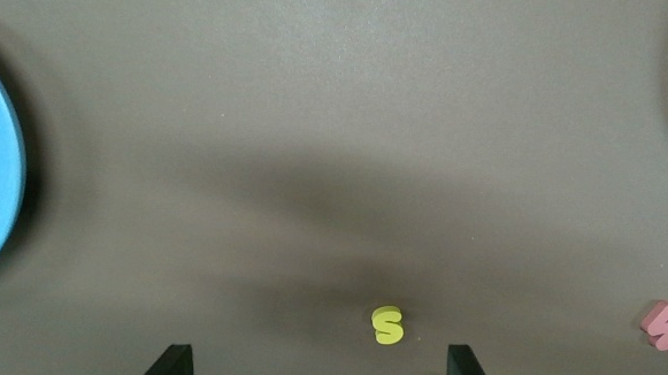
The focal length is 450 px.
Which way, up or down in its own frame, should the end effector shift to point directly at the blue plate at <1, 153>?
Up.
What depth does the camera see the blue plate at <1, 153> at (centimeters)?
26.4 centimeters.
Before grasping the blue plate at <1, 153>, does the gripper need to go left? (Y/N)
Y.
